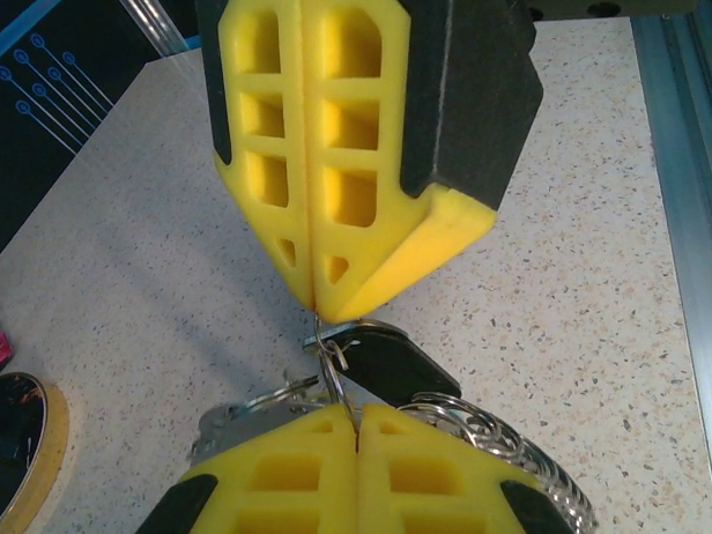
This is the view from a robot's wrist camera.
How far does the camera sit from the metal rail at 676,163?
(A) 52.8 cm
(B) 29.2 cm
B
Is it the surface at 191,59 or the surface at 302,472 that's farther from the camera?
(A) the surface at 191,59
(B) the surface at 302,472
A
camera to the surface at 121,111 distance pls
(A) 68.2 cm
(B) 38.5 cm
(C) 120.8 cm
A
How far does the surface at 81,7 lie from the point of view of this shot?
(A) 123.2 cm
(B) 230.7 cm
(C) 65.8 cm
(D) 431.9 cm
C
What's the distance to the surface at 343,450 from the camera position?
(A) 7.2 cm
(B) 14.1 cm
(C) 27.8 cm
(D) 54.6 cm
A
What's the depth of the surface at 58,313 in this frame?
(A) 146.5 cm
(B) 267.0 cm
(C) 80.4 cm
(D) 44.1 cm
D
